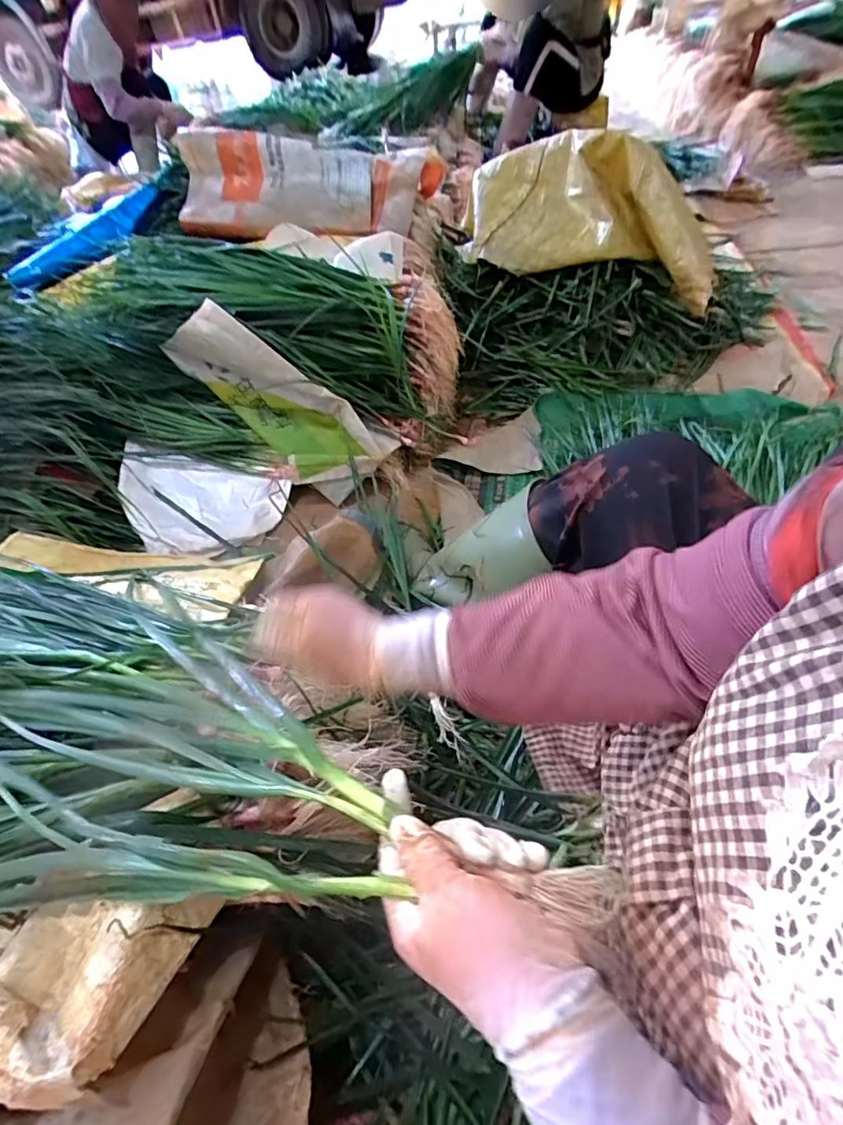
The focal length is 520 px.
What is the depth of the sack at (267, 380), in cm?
89.4
